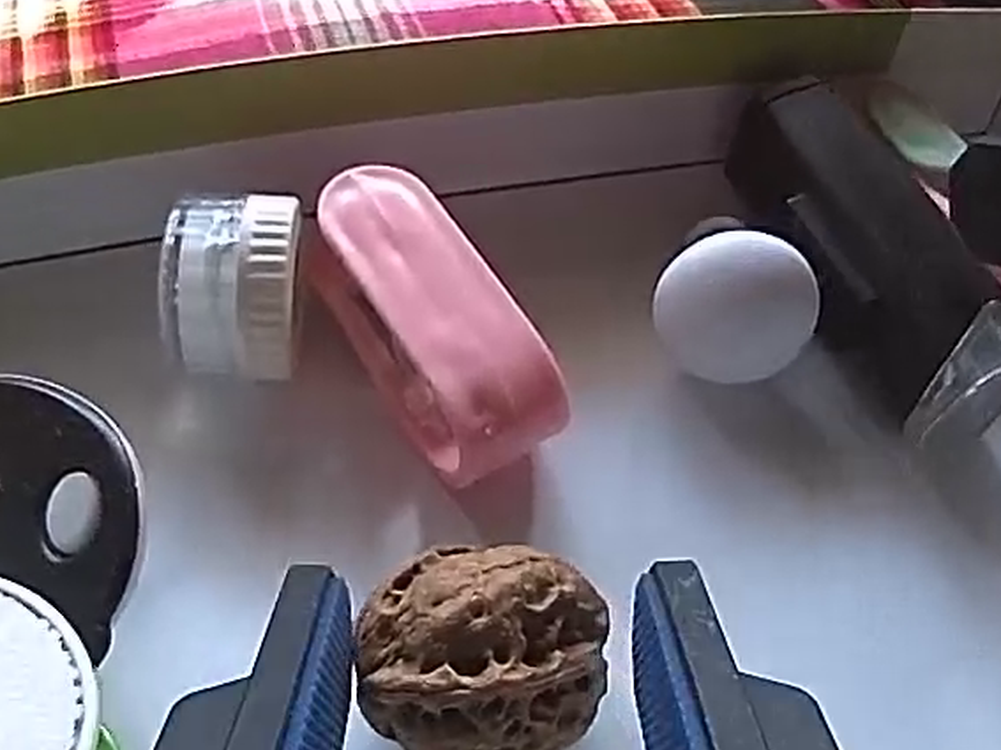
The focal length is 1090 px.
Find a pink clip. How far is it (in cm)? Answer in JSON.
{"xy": [452, 350], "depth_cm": 14.7}
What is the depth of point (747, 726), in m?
0.089
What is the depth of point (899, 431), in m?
0.170
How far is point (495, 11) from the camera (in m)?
0.234
